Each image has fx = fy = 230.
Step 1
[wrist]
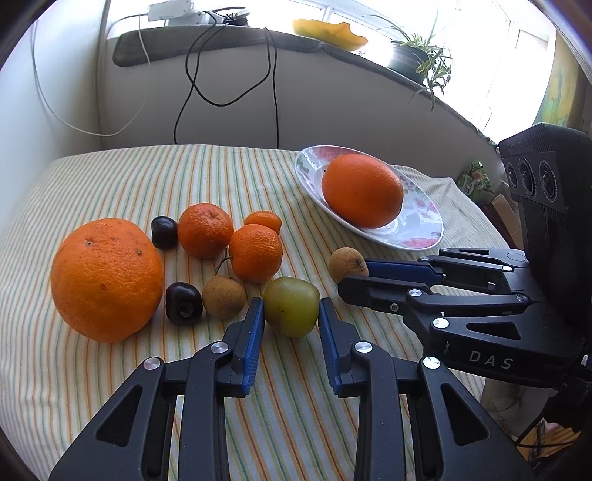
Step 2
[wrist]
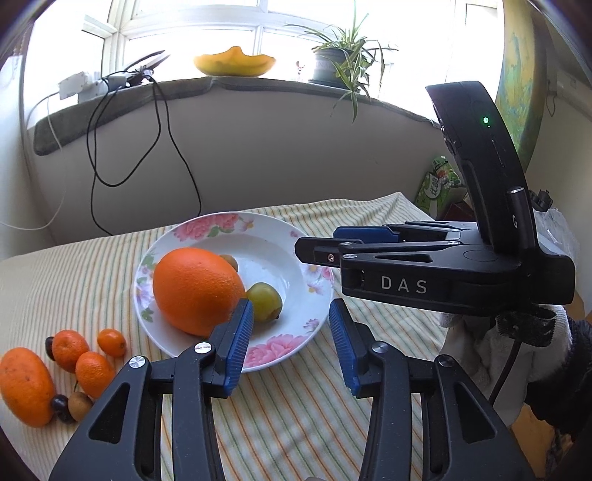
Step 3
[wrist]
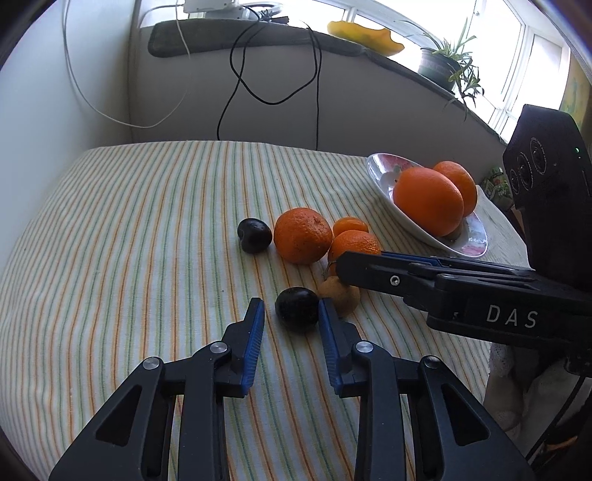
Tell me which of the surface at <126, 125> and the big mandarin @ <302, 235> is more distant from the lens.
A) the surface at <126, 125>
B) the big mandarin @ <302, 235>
A
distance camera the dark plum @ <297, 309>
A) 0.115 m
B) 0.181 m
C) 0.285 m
A
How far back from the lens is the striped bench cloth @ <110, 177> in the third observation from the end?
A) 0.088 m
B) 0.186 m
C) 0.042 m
B
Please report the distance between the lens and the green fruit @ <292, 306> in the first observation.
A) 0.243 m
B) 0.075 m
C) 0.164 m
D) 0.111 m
D
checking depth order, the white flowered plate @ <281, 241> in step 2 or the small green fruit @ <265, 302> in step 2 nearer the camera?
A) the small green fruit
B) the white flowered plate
A
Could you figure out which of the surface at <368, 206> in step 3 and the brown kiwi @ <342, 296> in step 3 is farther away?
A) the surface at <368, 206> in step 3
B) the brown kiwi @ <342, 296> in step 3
A
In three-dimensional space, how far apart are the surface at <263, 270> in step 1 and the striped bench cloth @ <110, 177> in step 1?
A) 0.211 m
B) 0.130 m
A
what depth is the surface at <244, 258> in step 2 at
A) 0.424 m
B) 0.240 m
B
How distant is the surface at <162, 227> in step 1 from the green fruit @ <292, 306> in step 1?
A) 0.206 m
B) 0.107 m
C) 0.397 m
B
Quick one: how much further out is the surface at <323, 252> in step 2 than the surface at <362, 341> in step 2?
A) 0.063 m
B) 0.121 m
A
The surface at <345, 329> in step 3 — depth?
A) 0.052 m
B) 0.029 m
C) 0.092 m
C
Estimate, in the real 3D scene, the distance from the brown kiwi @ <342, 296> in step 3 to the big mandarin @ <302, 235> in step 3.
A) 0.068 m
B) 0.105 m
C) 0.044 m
C
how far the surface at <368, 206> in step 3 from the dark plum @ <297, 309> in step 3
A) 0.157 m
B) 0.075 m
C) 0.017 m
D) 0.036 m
A
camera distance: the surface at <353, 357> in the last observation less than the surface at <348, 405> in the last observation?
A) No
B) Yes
B
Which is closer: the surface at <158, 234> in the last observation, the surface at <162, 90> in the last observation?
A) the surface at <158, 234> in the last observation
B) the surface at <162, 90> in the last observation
A
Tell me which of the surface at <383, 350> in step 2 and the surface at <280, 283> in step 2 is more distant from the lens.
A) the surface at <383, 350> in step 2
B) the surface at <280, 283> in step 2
B
